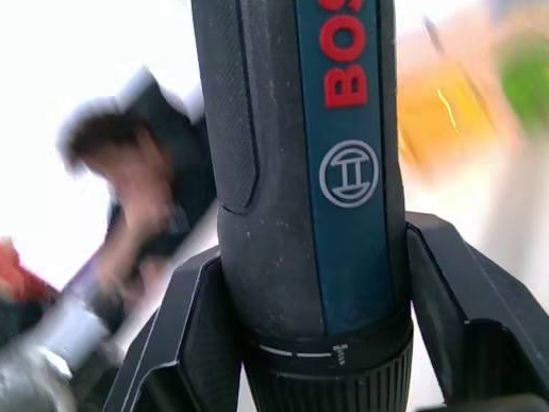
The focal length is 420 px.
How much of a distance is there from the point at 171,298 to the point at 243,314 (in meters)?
0.01

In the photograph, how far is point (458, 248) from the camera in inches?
2.83

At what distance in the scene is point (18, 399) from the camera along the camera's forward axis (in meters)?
0.31

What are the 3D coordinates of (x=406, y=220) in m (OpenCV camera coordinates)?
(0.026, 0.003, 0.082)

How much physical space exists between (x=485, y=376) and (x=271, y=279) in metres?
0.04

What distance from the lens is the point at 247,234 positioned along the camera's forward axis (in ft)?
0.23

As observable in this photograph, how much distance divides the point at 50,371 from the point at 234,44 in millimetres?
362

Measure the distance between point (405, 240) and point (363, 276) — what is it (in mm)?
13

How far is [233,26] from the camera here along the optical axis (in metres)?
0.06

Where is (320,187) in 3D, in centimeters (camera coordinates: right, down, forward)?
(0.7, -0.3, 6.5)

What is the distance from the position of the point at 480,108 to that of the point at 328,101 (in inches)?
13.97

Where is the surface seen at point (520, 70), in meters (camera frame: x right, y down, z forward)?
(0.202, -0.111, 0.335)

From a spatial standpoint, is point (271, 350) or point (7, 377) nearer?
point (271, 350)

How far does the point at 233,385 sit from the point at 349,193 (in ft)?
0.14

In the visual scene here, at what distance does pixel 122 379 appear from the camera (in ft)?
0.20

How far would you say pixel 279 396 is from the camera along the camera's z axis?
0.261 ft

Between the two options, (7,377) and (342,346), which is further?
(7,377)

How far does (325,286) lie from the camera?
6.9cm

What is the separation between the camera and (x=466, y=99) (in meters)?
0.37

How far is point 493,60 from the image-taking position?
1.137ft
